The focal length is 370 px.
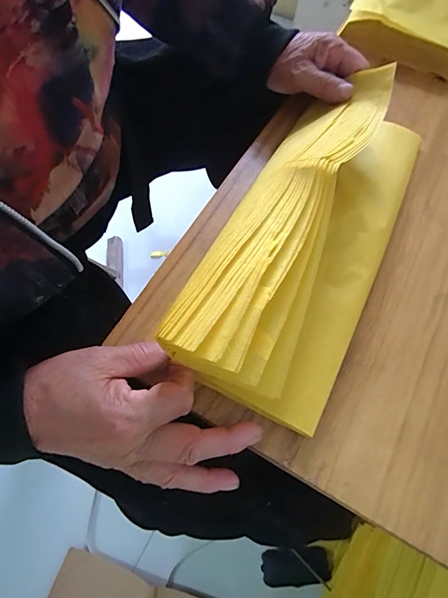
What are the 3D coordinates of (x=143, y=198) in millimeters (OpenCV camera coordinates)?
(-107, -134, 486)

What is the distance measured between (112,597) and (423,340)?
60.8 centimetres

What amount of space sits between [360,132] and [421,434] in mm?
240

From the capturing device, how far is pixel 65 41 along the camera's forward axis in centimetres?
21.8

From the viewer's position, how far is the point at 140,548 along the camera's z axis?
23.92 inches

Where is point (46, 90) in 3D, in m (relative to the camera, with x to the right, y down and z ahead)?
(-0.113, -0.133, 0.232)

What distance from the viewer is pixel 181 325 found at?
0.696ft

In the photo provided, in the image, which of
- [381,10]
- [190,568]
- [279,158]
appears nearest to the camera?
[279,158]

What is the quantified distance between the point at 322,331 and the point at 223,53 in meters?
0.281

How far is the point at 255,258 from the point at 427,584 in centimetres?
41.9

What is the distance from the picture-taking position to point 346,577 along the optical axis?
1.739ft

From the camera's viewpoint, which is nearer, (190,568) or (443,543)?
(443,543)

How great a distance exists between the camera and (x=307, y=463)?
0.811 ft

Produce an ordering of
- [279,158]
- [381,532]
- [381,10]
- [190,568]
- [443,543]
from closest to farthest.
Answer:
[443,543]
[279,158]
[381,10]
[381,532]
[190,568]

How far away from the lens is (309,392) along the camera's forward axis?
249 millimetres

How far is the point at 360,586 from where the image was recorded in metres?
0.482

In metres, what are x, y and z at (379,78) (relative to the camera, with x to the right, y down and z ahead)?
(0.137, -0.194, 0.322)

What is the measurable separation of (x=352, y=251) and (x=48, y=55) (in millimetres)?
247

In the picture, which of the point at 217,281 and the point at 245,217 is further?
the point at 245,217

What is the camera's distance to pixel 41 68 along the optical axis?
221 mm

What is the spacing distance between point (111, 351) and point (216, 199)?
170 millimetres

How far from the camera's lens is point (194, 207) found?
0.793 m

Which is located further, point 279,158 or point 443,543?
point 279,158
